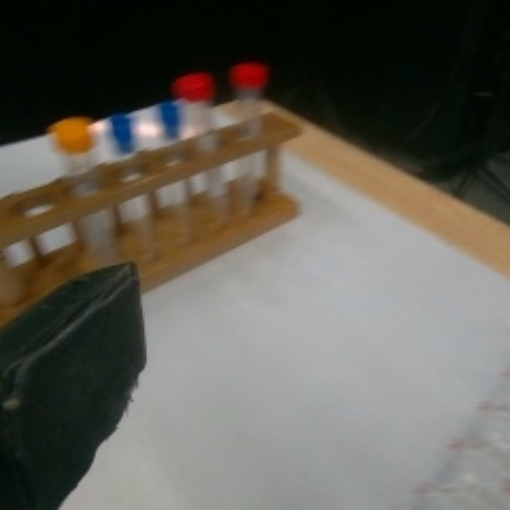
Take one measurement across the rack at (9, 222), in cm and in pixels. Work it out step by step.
Real span ≈ 9.1 cm
Edge pixels: (112, 163), (154, 288)
Span in the image = √((154 − 112)² + (288 − 163)²) = 132 px
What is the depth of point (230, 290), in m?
0.338
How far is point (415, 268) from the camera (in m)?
0.369
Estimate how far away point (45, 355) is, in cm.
6.0
